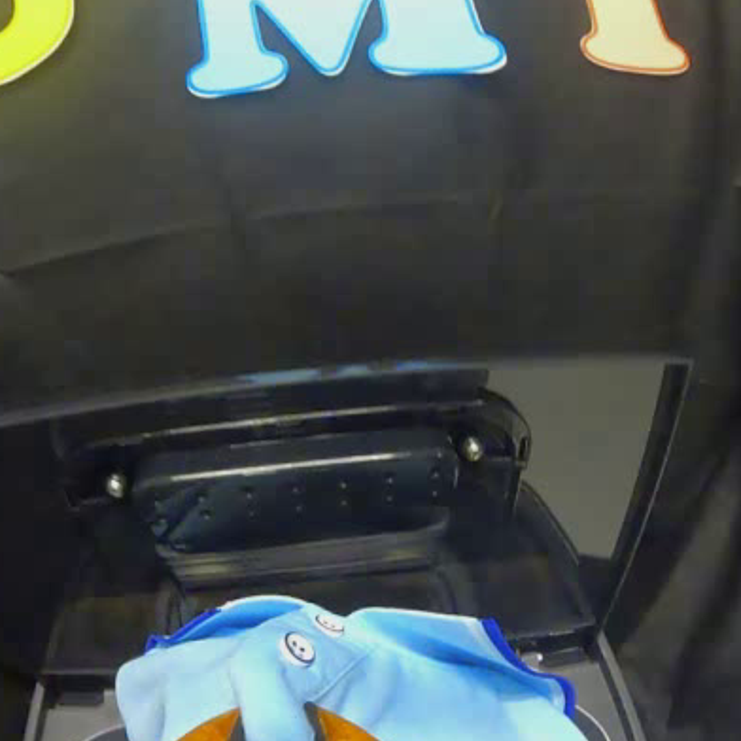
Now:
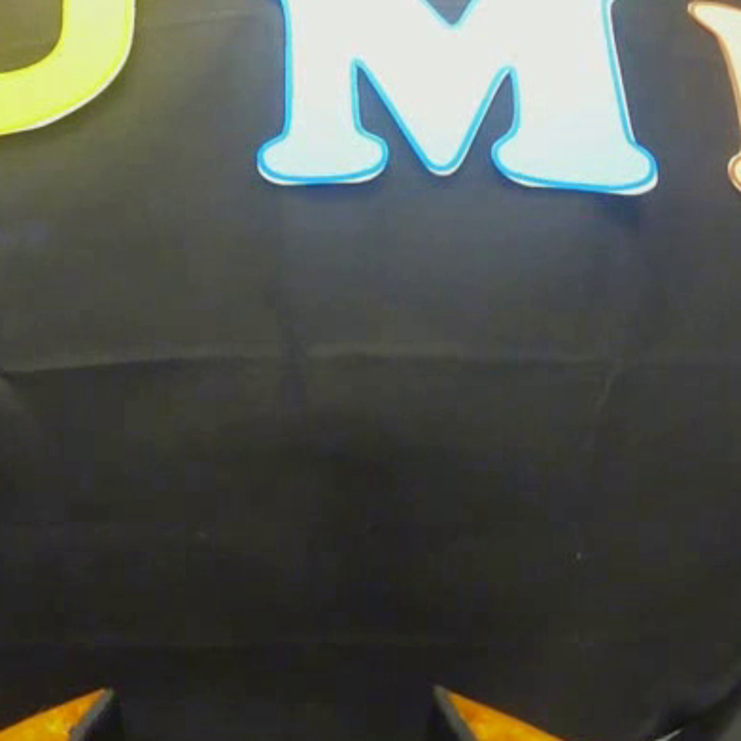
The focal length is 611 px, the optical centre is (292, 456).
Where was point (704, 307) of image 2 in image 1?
[571, 153]
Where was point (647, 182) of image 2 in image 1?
[498, 61]
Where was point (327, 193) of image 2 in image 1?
[245, 100]
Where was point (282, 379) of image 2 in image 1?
[230, 242]
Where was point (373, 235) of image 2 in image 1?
[286, 126]
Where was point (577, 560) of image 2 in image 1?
hidden
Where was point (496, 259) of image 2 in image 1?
[384, 132]
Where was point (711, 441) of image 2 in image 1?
[602, 263]
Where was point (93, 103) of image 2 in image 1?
[51, 57]
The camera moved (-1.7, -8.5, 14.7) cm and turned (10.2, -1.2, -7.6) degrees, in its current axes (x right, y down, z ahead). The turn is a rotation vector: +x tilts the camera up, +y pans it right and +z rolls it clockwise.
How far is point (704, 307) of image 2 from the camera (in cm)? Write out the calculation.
Match in image 1: (571, 153)
Lens distortion: too large to triangulate
Depth by eye ≈ 46.8 cm
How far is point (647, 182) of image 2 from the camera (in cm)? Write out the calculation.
Match in image 1: (498, 61)
Lens distortion: too large to triangulate
Depth by eye ≈ 42.0 cm
